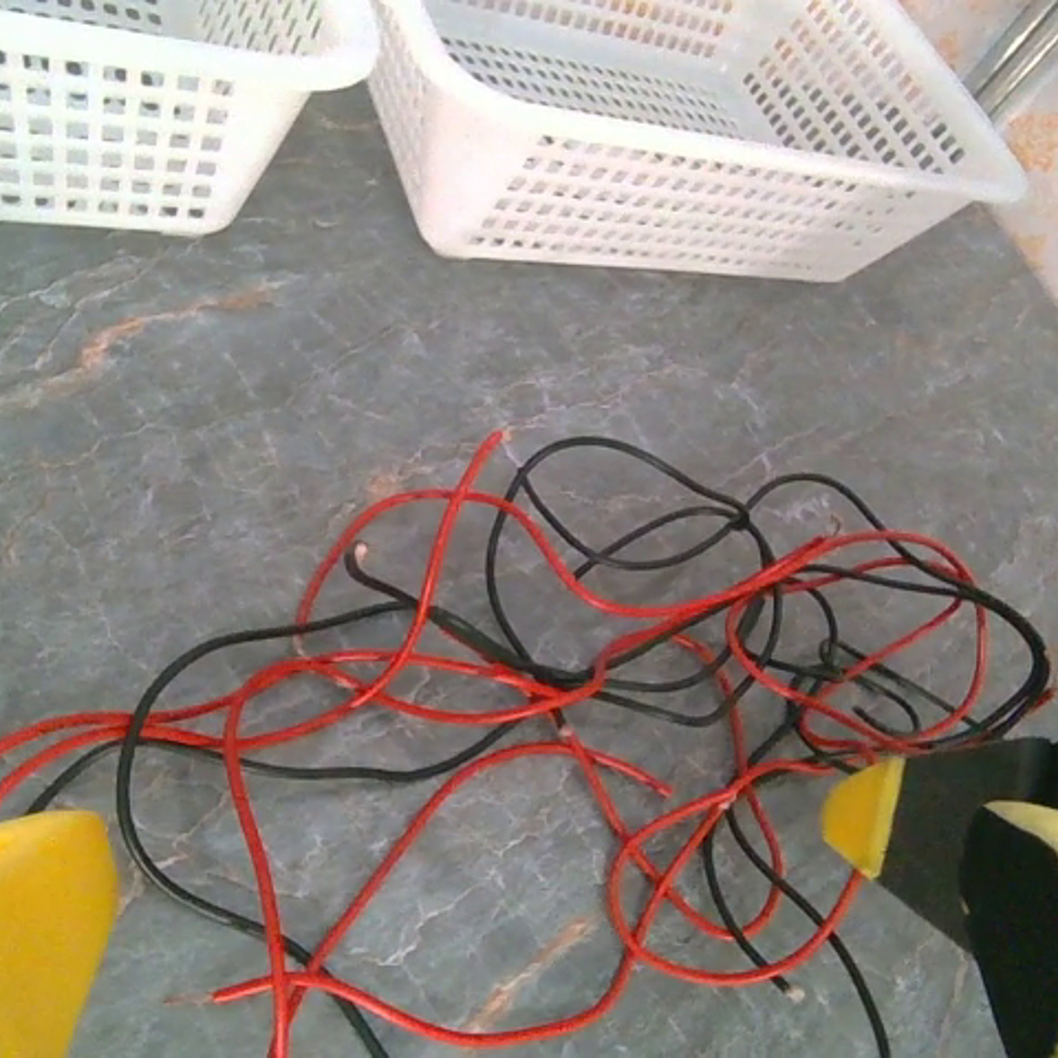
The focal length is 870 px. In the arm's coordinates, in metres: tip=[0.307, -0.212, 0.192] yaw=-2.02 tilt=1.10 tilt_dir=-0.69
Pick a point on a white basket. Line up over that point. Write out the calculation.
White basket: at (691, 144)
Spot straight below the gripper: (260, 1008)
Error right in the picture ~ 0.099 m
Error up in the picture ~ 0.288 m
Picture right, in the arm's axes = (cos(yaw), sin(yaw)) = (cos(-2.02), sin(-2.02)) = (-0.434, -0.901)
Picture up, in the arm's axes = (-sin(yaw), cos(yaw)) = (0.901, -0.434)
Move = error right * picture right + error up * picture up = 0.099 * (-0.434, -0.901) + 0.288 * (0.901, -0.434) = (0.217, -0.214) m
Goal = tip + move = (0.307, -0.212) + (0.217, -0.214) = (0.524, -0.426) m
Length of the move = sqrt(0.217**2 + (-0.214)**2) = 0.305 m
Lined up already (within 0.02 m)? 0.305 >= 0.02, so no
